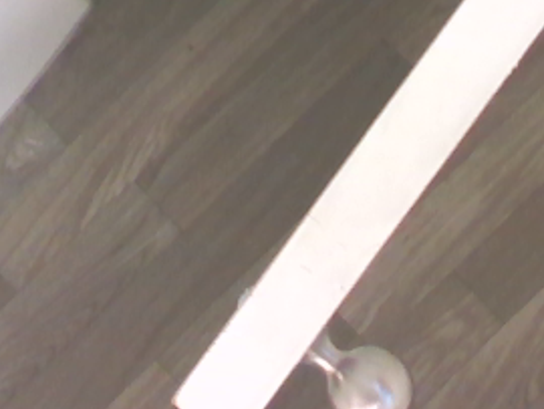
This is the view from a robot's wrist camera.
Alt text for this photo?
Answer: The top edge of a white door with a shiny round knob, seen from above a wood-look floor.
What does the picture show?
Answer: It shows a long white door-like panel with a rounded metallic knob, viewed from above over brownish-grey plank flooring, with a pale object in the top left corner.
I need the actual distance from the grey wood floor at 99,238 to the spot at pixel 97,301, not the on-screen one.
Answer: 5.5 cm
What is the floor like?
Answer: Brownish-grey wood-look planks
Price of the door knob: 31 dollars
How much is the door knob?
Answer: 31 dollars
